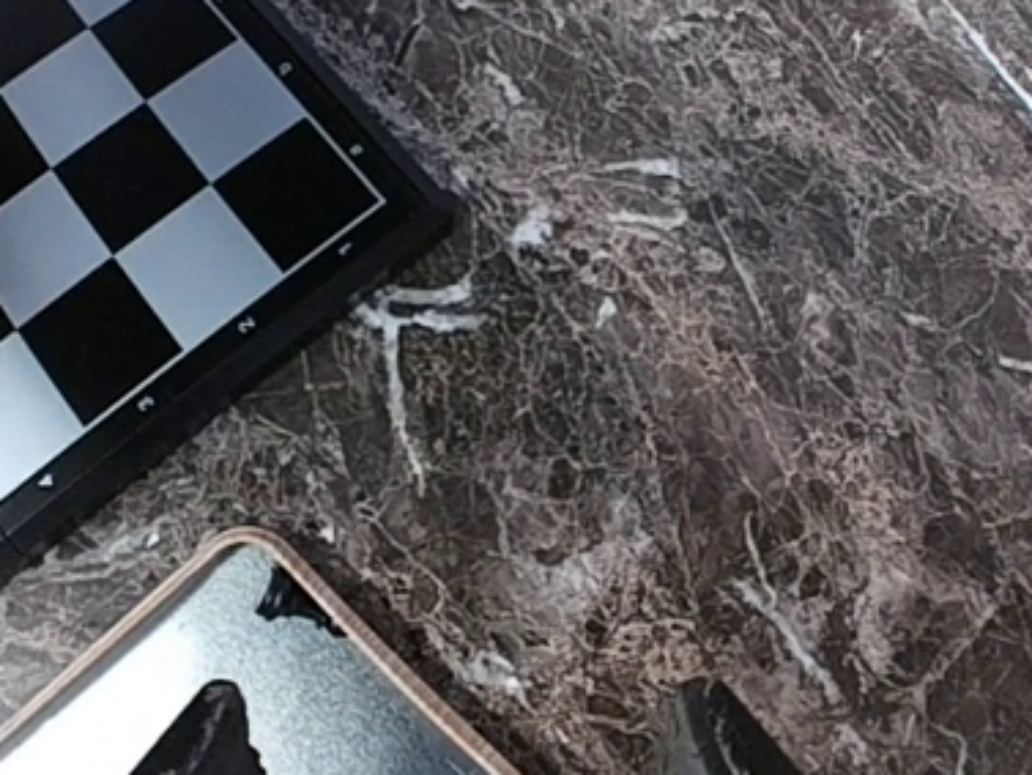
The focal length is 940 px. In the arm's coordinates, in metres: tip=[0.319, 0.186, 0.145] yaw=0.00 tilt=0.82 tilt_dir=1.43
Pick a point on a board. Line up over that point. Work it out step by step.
Board: pixel (165, 195)
Going straight down, the gripper lands at: (391, 659)
Error right in the picture ≈ -0.061 m
Error up in the picture ≈ 0.114 m
Picture right, in the arm's axes = (cos(yaw), sin(yaw)) = (cos(0.00), sin(0.00)) = (1.000, 0.000)
Picture up, in the arm's axes = (-sin(yaw), cos(yaw)) = (0.000, 1.000)
Move = error right * picture right + error up * picture up = -0.061 * (1.000, 0.000) + 0.114 * (0.000, 1.000) = (-0.061, 0.114) m
New position = tip + move = (0.319, 0.186) + (-0.061, 0.114) = (0.258, 0.300) m
Distance to move = sqrt((-0.061)^2 + 0.114^2) = 0.129 m
Lined up already (within 0.02 m)? 0.129 >= 0.02, so no
